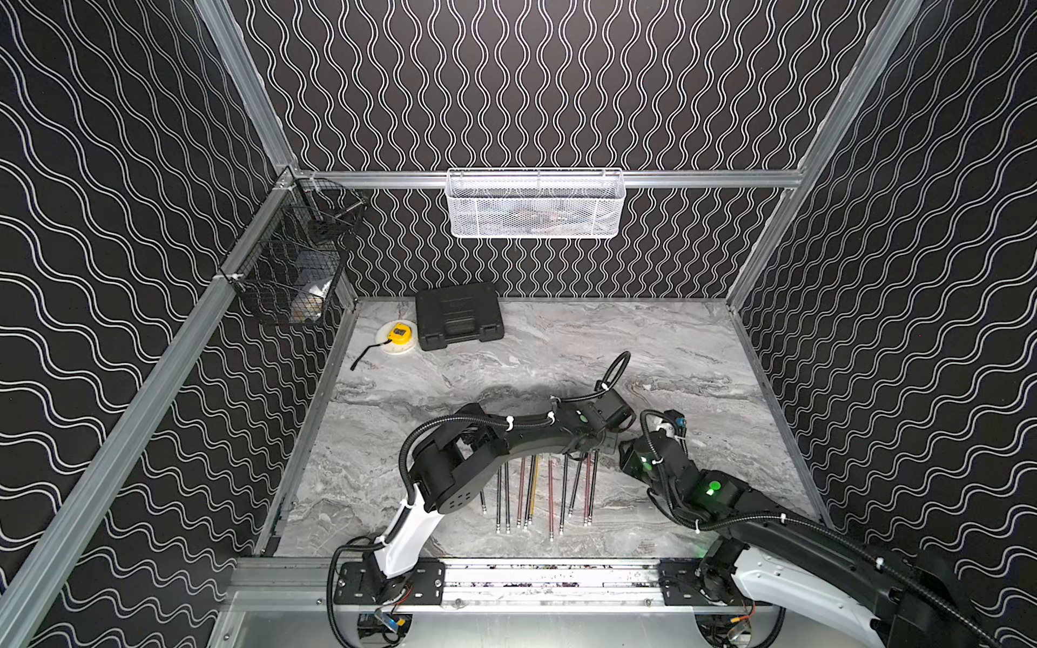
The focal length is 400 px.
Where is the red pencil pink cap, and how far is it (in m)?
(523, 461), 0.910 m
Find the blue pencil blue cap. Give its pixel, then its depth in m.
(565, 471), 0.897 m
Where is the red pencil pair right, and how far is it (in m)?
(589, 461), 0.912 m
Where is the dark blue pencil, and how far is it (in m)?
(530, 481), 0.879 m
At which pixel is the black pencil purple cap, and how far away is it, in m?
(593, 457), 0.917 m
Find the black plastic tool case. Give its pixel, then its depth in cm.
(444, 315), 111.8 cm
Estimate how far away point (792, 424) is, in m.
1.01
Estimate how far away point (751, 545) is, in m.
0.56
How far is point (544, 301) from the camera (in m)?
1.24
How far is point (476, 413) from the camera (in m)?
0.55
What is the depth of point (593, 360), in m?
1.09
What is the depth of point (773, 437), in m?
0.95
